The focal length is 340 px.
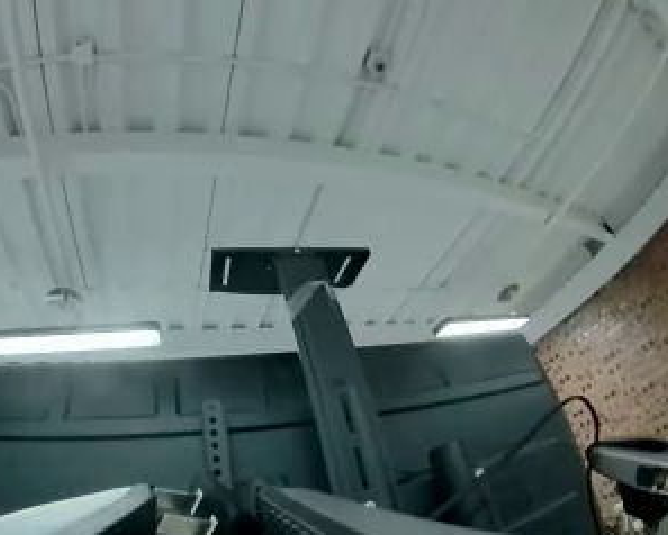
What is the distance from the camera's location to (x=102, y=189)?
138.3 centimetres

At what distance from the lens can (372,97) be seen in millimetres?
1623

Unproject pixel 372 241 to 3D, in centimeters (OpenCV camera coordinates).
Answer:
(25.3, -17.1, 238.0)

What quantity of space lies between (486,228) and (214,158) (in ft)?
6.873

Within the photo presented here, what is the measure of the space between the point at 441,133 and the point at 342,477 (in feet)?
6.357

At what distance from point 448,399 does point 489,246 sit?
8.434 ft

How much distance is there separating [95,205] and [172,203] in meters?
0.398

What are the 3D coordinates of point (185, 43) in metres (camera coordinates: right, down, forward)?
(-0.488, -0.884, 1.134)

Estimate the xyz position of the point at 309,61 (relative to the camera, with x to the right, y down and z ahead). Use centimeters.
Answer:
(-5.3, -86.0, 138.9)

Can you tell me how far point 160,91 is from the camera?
121.2 centimetres

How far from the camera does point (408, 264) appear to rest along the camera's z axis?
106.62 inches

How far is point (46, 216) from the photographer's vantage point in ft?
3.627

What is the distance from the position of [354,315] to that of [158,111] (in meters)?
2.269

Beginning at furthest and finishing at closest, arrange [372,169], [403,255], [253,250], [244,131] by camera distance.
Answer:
1. [403,255]
2. [372,169]
3. [244,131]
4. [253,250]

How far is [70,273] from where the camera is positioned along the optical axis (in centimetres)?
160.6

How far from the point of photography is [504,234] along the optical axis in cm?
281.7

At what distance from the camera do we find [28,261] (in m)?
1.432

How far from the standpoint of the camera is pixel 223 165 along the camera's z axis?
138.9cm

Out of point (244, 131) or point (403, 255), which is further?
point (403, 255)

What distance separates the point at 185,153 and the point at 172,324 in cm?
151.5

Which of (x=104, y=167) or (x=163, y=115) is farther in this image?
(x=163, y=115)

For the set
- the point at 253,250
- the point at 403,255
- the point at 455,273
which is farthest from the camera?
the point at 455,273

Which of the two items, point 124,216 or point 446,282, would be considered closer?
point 124,216
